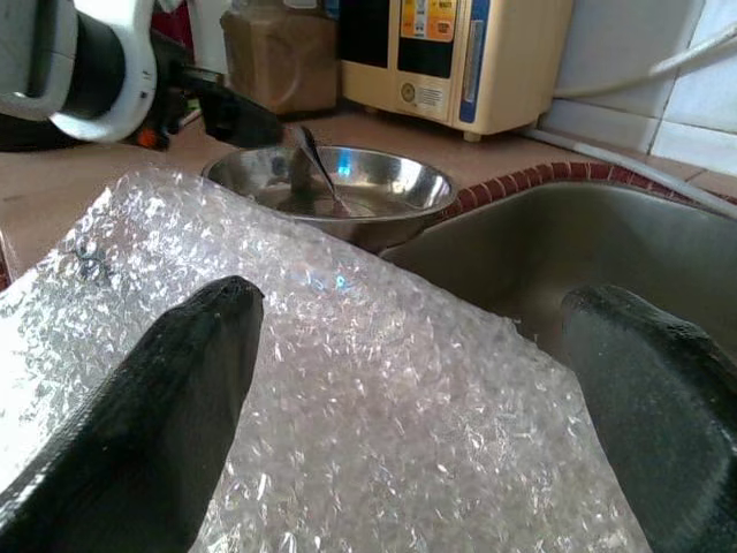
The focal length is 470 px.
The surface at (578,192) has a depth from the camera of 44.0cm.
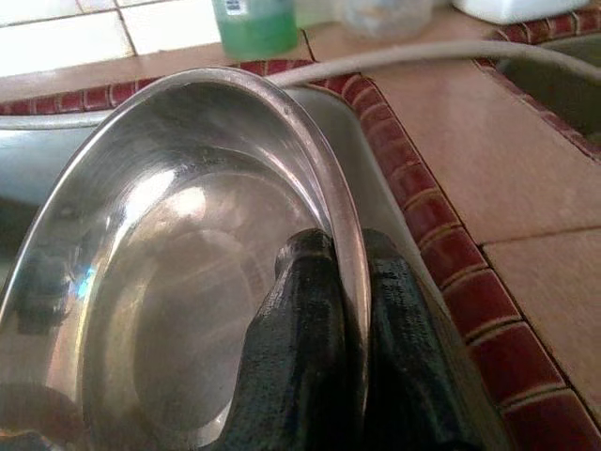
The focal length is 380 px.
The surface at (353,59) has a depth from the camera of 24.0cm.
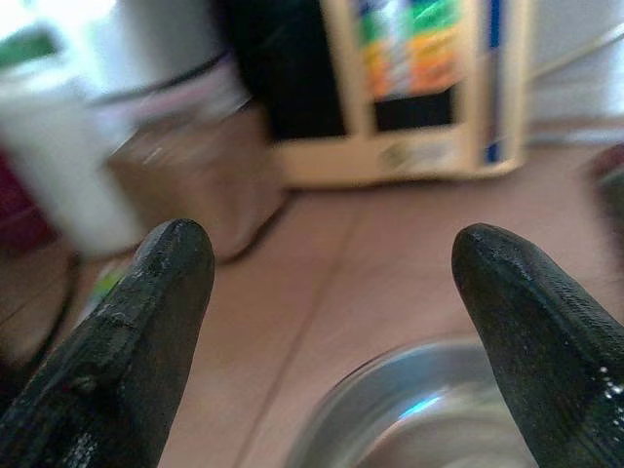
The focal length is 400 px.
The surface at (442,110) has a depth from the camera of 29.9cm.
